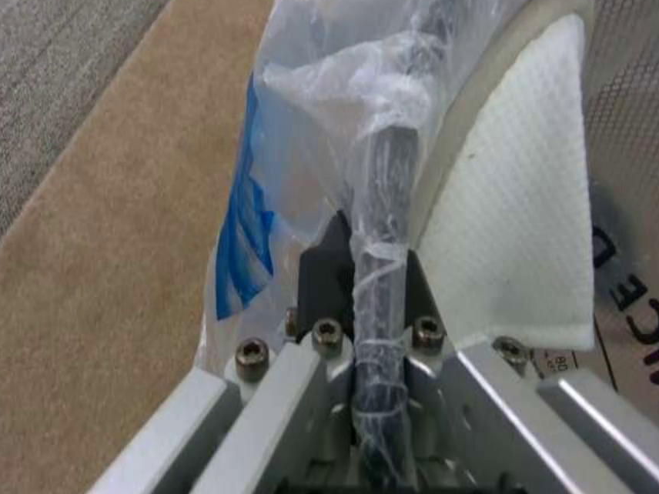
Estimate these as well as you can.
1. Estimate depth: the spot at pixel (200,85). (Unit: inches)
21.1 inches.
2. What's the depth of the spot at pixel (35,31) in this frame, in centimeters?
50.7 centimeters.
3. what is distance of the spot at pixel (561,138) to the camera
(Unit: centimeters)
13.9 centimeters.
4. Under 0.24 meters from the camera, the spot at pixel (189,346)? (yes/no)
No.
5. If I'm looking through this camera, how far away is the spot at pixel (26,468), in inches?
12.9 inches.
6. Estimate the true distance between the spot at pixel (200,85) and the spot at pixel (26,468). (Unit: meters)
0.396 meters.
